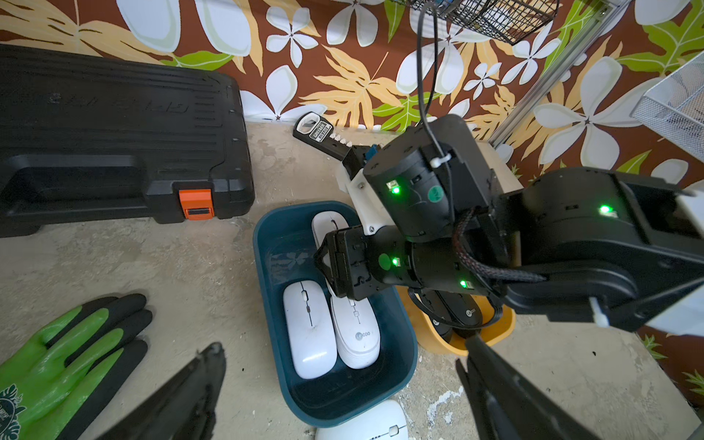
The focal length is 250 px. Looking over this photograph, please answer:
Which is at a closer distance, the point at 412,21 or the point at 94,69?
the point at 94,69

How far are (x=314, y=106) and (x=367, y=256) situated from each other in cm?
44.8

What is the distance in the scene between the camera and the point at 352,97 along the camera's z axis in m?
0.594

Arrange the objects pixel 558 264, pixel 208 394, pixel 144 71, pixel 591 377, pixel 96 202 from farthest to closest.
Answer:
1. pixel 591 377
2. pixel 144 71
3. pixel 96 202
4. pixel 558 264
5. pixel 208 394

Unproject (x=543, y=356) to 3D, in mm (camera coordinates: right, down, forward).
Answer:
(330, 226, 419)

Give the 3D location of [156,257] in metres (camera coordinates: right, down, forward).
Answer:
(-0.254, 0.051, 0.324)

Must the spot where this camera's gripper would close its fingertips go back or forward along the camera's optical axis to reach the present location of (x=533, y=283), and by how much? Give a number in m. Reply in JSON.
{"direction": "forward", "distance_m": 0.037}

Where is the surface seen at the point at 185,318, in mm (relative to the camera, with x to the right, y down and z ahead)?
(-199, 116, 297)

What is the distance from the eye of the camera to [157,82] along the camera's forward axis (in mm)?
393

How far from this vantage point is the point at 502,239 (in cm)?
14.7

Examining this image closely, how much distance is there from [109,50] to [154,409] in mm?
572

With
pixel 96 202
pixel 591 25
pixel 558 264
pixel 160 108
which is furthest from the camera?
pixel 591 25

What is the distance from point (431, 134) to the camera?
14.3cm

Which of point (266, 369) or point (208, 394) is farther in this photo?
point (266, 369)

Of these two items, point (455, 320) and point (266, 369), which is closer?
point (266, 369)

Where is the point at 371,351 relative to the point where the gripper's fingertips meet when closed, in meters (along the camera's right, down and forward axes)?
(0.027, 0.109, 0.215)

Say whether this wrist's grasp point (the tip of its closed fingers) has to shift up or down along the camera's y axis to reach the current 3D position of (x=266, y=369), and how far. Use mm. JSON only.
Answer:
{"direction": "down", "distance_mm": 121}

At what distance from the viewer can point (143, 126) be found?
0.337m

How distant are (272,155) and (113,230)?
0.262m

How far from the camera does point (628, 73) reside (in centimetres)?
56.7

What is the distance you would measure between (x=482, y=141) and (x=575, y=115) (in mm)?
231

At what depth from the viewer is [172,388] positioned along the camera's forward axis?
7.0 cm

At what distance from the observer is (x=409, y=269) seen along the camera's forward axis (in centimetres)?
20.9

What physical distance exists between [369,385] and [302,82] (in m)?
0.535

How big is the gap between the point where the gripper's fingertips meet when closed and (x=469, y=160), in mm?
113

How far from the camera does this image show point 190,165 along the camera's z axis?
1.061 feet

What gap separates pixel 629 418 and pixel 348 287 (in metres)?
0.550
